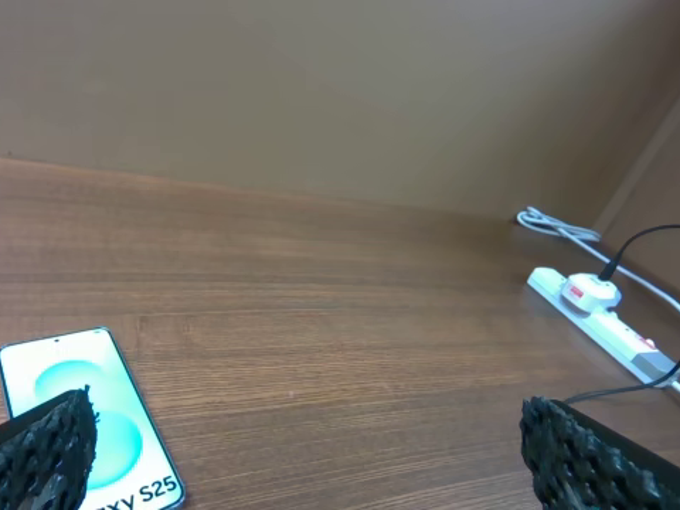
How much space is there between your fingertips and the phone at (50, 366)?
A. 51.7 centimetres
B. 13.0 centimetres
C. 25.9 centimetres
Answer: C
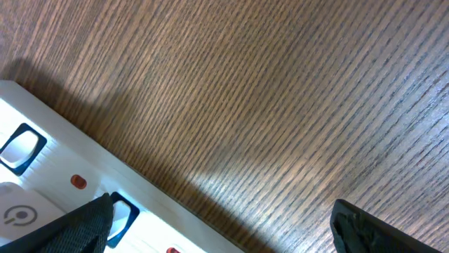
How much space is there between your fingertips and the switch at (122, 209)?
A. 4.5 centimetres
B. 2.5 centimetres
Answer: A
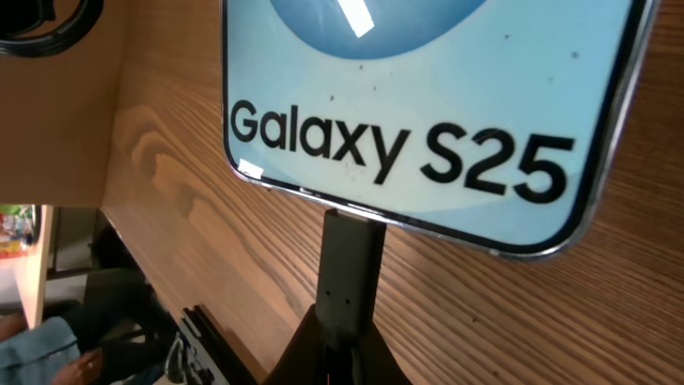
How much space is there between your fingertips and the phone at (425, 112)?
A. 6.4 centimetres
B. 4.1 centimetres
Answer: A
